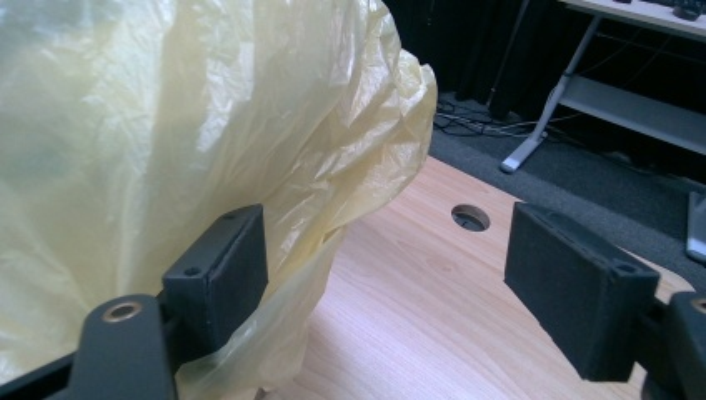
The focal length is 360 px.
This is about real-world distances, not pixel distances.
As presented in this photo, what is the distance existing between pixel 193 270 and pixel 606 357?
7.9cm

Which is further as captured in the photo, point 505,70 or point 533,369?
point 505,70

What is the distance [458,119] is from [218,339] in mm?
2131

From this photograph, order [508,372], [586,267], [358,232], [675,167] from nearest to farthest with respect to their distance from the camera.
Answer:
[586,267], [508,372], [358,232], [675,167]

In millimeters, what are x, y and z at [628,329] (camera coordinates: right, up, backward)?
(50, -23, -65)

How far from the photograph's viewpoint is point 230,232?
0.082m

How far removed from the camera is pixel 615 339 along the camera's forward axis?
0.216 feet

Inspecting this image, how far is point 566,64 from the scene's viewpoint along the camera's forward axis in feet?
5.923

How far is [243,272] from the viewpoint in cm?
8.0

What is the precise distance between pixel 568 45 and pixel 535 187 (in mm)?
749

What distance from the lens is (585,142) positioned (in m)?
1.957

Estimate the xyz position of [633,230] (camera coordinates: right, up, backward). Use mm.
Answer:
(1175, -129, -1499)

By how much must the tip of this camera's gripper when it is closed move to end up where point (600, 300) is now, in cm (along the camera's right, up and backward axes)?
(3.7, -1.2, 4.7)

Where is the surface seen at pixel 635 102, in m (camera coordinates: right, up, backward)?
(1.274, 0.438, -1.616)

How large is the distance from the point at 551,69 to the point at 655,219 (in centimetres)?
87.4

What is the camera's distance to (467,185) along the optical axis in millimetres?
510

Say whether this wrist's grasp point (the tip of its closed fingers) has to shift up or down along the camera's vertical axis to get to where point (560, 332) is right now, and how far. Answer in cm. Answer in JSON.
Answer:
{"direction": "down", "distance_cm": 2.2}

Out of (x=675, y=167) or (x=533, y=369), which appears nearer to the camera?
(x=533, y=369)

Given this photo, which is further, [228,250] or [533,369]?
[533,369]

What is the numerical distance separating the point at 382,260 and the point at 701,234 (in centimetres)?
178.0

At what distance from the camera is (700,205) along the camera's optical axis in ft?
5.274

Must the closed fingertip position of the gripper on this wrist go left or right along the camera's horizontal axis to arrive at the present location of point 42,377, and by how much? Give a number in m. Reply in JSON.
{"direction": "left", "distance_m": 0.056}

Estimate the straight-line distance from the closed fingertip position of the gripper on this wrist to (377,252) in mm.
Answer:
292

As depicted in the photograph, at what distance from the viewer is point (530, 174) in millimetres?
1731

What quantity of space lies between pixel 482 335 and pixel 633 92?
1.848m

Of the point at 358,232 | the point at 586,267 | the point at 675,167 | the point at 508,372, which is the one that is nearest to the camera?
the point at 586,267

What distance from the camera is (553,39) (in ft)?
5.959
